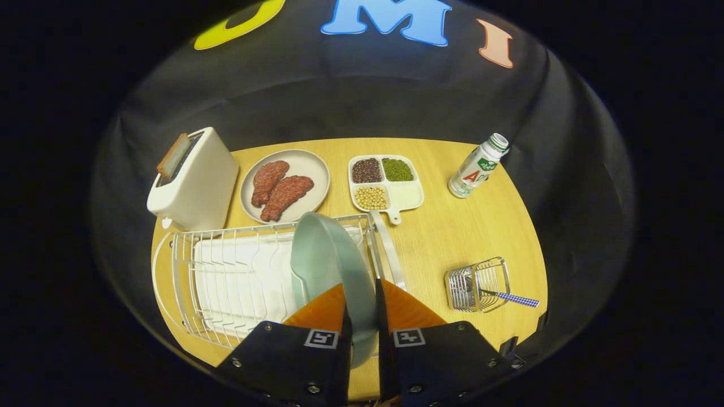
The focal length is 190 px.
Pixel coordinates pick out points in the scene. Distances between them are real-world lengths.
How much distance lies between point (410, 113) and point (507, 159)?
547 millimetres

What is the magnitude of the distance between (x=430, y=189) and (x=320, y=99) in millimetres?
408

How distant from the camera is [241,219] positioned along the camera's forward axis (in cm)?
33.0

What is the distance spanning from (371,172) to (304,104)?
1.019 ft

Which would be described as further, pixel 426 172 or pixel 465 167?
pixel 426 172

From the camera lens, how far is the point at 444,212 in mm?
390

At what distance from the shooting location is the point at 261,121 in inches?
16.67

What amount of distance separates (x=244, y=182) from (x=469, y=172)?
0.491 m

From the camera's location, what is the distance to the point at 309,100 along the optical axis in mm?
412

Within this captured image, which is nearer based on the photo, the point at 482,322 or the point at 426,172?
the point at 482,322

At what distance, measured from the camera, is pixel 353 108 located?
18.46 inches

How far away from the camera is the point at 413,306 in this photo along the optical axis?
0.314 ft

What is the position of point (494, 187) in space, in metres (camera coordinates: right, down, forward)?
(0.374, -0.078, 0.452)

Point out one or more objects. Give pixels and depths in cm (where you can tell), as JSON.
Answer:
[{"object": "white wire dish rack", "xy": [226, 276]}, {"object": "blue checked handle", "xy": [511, 299]}, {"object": "small bottle", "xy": [478, 165], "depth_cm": 31.1}, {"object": "wooden table", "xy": [452, 232], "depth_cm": 36.6}, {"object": "pale green plate", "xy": [325, 256]}, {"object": "white toaster", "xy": [195, 180]}]

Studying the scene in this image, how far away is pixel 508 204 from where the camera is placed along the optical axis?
426 millimetres

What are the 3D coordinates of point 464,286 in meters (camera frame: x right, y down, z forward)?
(0.162, 0.144, 0.256)

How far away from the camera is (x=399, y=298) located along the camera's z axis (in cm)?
10.7
